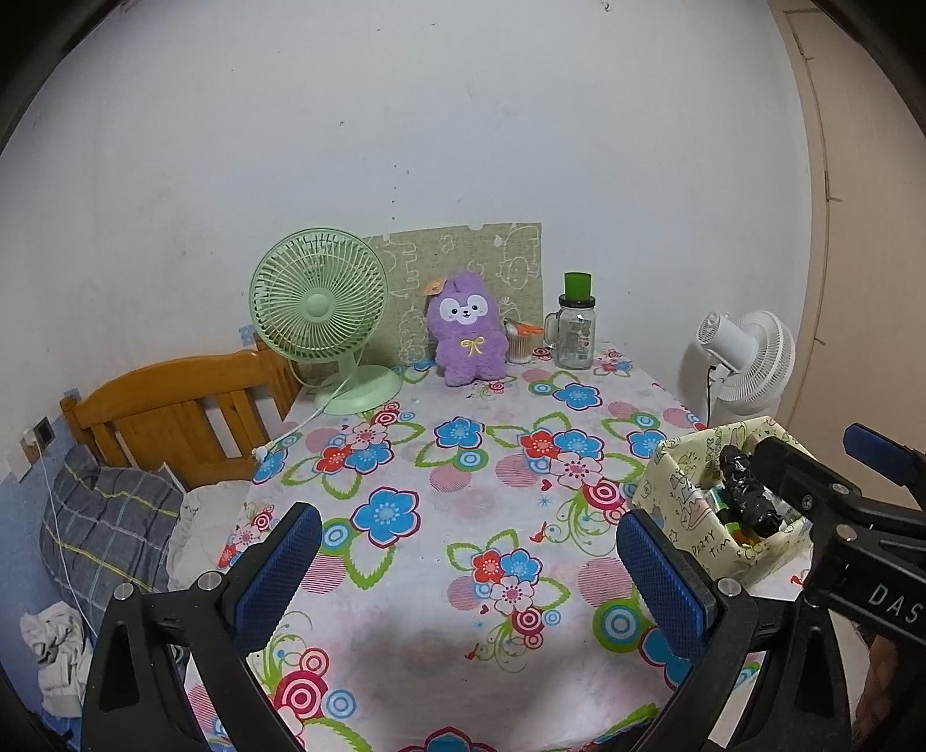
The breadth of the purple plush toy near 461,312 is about 12 centimetres.
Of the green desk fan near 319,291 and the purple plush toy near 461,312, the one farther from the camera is the purple plush toy.
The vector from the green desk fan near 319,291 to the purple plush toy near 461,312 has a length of 28 centimetres.
